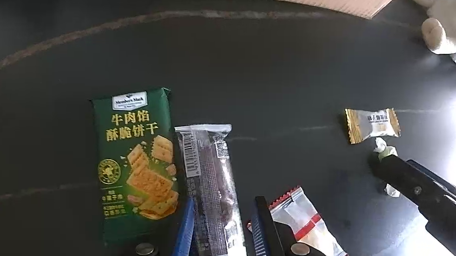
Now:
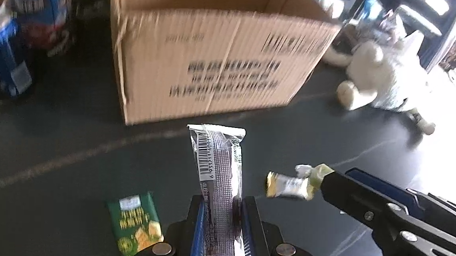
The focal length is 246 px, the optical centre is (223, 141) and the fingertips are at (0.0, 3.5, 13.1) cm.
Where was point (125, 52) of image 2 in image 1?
out of view
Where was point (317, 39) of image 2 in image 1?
out of view
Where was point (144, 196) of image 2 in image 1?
[154, 93]
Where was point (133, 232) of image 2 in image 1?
[127, 150]
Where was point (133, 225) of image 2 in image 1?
[127, 136]
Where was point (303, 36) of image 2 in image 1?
out of view
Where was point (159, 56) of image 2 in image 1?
out of view
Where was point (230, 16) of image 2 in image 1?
out of view
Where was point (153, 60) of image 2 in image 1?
out of view
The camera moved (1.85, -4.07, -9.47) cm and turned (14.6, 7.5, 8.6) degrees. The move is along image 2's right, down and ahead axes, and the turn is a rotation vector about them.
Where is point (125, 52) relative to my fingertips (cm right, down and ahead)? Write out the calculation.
Same point in image 1: out of view, so can't triangulate
Depth ≈ 18.3 cm
Right of the camera ≈ -8.1 cm
Down from the camera ≈ -7.4 cm
From the fingertips = (right, down, depth) − fingertips = (-8.1, -7.4, 18.3) − (0.0, 3.5, 13.1) = (-8.1, -10.9, 5.2) cm
If I closed now, would that point be between the fingertips? no
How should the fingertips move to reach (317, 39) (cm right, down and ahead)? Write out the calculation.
Same point in image 1: out of view, so can't triangulate
Depth ≈ 23.4 cm
Right of the camera ≈ 10.2 cm
Down from the camera ≈ -11.0 cm
From the fingertips = (right, down, depth) − fingertips = (10.2, -11.0, 23.4) − (0.0, 3.5, 13.1) = (10.2, -14.5, 10.3) cm
If I closed now, would that point be between the fingertips? no
